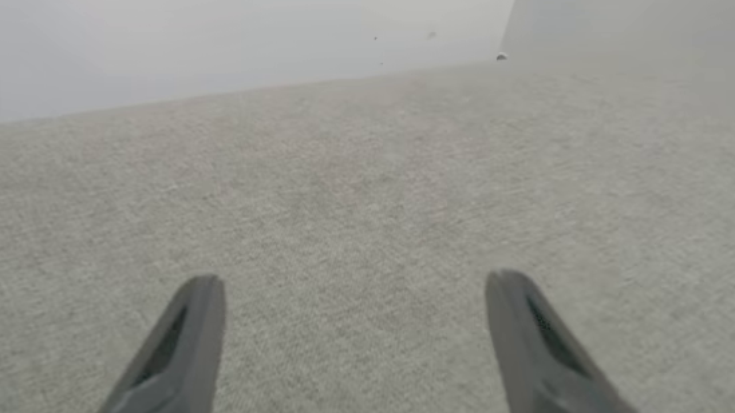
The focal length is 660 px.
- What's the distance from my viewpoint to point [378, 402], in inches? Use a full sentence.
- From the viewpoint of this photo, point [378, 402] is 6.3 in away.
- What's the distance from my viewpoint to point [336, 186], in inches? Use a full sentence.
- From the viewpoint of this photo, point [336, 186] is 9.5 in away.
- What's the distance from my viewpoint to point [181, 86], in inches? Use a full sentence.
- From the viewpoint of this photo, point [181, 86] is 18.5 in away.
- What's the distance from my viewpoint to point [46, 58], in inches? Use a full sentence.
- From the viewpoint of this photo, point [46, 58] is 15.7 in away.
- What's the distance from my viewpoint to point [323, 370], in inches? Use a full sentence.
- From the viewpoint of this photo, point [323, 370] is 6.5 in away.
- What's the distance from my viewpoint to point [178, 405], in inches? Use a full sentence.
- From the viewpoint of this photo, point [178, 405] is 3.0 in away.
